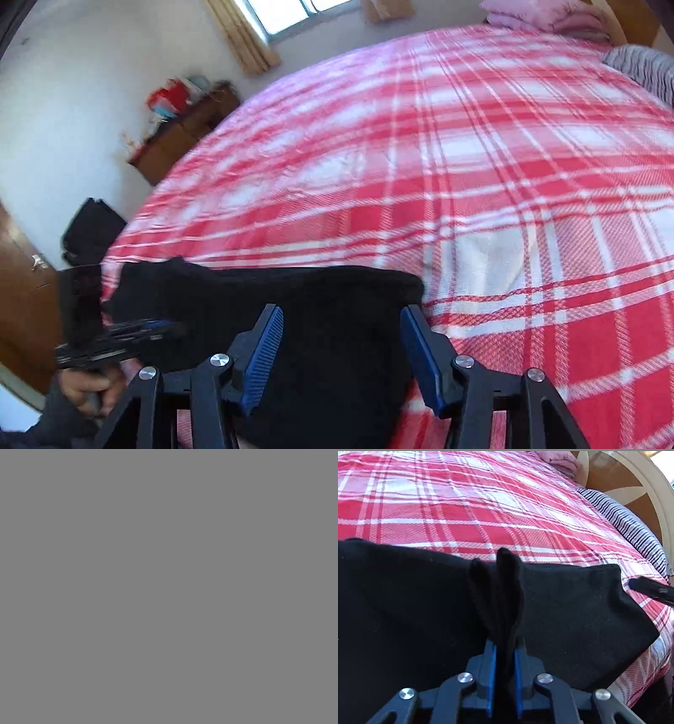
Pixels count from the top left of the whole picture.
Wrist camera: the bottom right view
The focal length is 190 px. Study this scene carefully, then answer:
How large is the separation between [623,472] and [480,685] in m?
1.390

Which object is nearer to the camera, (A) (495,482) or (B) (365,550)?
(B) (365,550)

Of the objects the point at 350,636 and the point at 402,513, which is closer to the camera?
the point at 350,636

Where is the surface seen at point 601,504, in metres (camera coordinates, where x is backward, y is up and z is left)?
(-0.769, 0.401, -0.460)

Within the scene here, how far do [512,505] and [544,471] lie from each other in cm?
62.8

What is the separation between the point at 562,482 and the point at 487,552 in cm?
74.7

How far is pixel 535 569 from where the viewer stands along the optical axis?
0.176 meters

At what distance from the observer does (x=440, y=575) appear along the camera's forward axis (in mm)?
117

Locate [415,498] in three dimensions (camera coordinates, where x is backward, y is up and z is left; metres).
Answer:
(-0.186, 0.104, 0.105)

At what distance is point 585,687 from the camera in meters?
0.139

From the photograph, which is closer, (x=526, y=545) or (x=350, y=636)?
(x=350, y=636)

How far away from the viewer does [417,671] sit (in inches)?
3.49

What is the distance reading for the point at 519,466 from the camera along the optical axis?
57.0 centimetres

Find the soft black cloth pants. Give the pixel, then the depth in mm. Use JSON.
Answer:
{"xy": [371, 617], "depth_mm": 86}

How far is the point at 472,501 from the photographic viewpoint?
237 millimetres

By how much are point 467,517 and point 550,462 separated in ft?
3.492

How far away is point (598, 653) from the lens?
16.2 centimetres

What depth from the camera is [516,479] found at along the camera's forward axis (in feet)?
1.351
